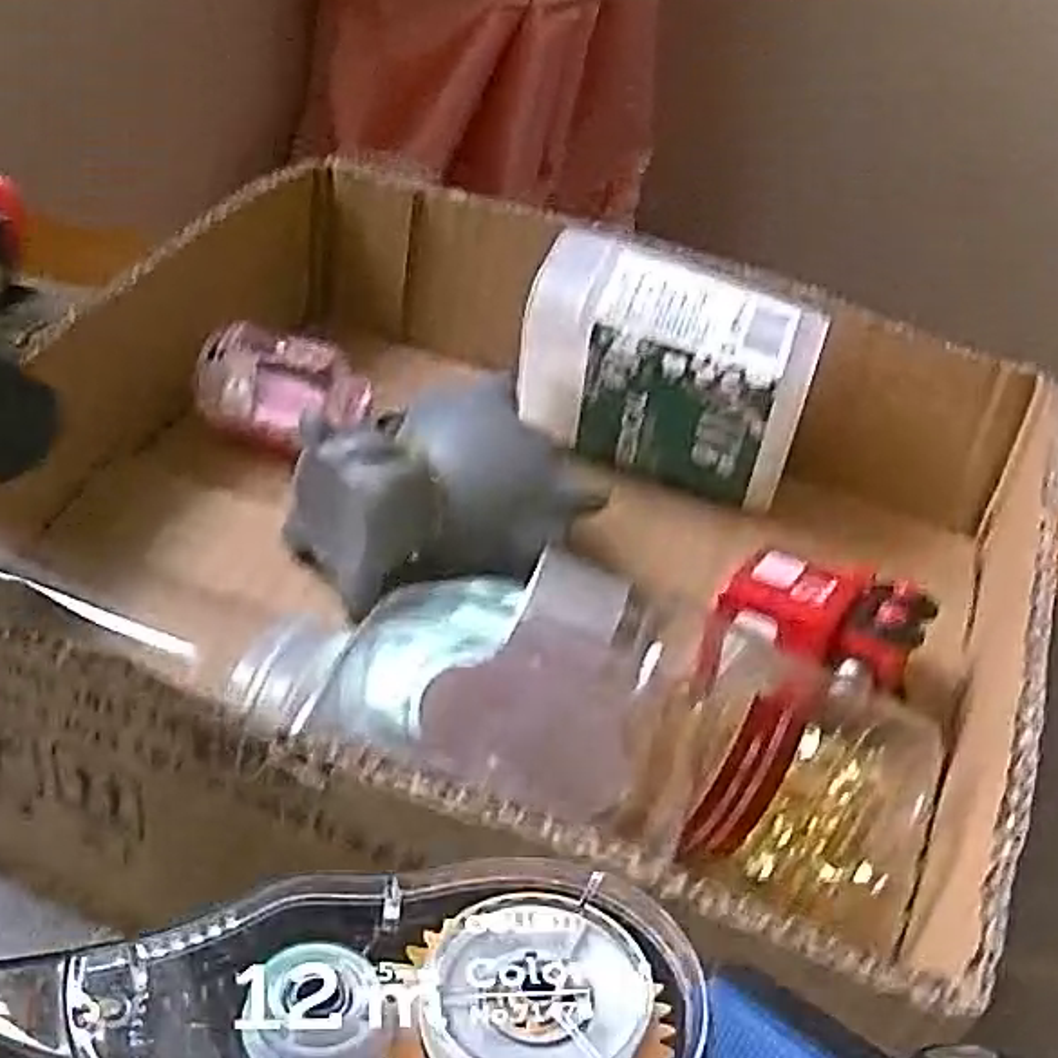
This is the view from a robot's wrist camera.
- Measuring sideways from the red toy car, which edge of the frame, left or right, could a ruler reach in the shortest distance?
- Right
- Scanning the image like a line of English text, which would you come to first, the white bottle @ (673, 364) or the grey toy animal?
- The grey toy animal
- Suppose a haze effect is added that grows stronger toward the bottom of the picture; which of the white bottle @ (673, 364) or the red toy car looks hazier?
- The red toy car
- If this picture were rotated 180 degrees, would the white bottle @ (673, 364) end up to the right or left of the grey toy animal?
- Left
